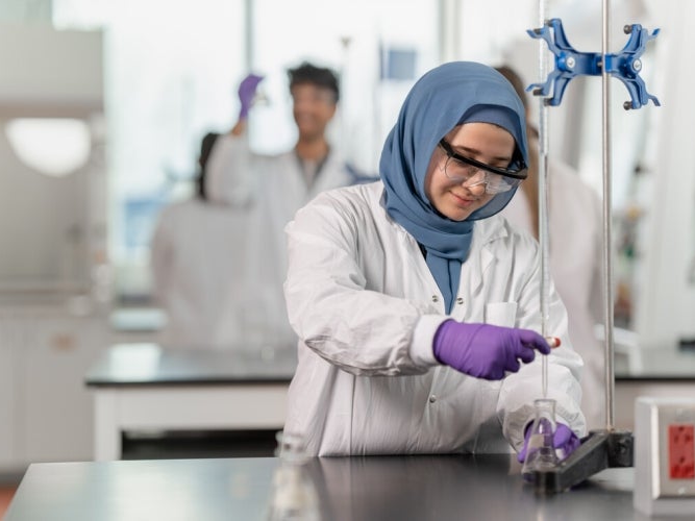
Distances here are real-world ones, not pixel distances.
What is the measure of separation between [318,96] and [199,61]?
309cm

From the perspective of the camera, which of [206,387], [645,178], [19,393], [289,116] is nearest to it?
[206,387]

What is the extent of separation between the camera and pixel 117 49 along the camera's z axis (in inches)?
264

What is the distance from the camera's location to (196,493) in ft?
5.37

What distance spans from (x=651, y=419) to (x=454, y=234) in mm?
544

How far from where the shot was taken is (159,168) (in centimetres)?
679

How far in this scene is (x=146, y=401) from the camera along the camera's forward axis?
3.20 meters

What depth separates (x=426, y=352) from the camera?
5.15 feet

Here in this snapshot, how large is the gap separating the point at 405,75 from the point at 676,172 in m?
2.12

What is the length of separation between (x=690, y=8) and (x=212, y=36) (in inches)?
137

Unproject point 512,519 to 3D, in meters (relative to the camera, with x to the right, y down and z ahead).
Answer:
(0.22, 0.34, 1.49)

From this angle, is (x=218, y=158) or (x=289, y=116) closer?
(x=218, y=158)

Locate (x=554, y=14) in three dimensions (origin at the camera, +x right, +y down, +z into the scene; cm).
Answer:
(83, -99, 450)

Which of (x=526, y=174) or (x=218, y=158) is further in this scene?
(x=218, y=158)

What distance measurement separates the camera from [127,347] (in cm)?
385

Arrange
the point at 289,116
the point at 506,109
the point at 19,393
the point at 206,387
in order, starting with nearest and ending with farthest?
the point at 506,109, the point at 206,387, the point at 19,393, the point at 289,116

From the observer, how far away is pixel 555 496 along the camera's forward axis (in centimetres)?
163

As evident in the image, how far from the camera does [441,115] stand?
6.02ft

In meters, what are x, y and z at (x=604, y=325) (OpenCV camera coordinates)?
(0.41, 0.10, 1.78)

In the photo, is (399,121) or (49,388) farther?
(49,388)

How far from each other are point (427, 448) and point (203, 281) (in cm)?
317

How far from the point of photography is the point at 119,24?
6.70m

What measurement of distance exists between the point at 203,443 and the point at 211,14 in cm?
375
